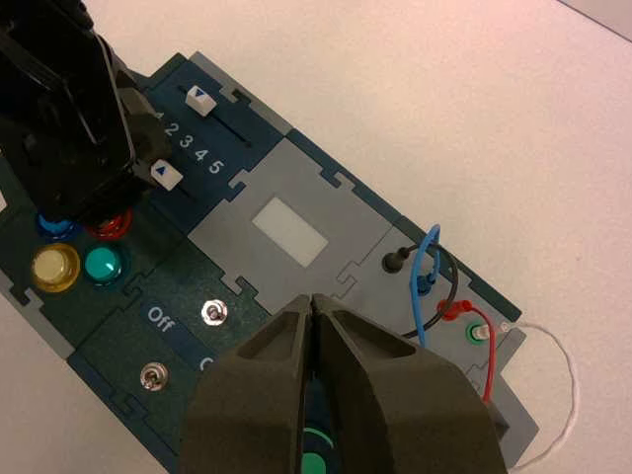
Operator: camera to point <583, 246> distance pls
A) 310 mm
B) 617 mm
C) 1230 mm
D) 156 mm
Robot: A
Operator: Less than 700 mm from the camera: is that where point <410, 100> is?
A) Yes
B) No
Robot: A
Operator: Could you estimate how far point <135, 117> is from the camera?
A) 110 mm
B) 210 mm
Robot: B
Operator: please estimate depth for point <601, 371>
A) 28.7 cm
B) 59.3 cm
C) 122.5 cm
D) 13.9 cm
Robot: A
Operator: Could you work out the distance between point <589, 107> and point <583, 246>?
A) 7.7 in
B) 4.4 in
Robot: B
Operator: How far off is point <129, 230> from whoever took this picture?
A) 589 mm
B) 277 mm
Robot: B
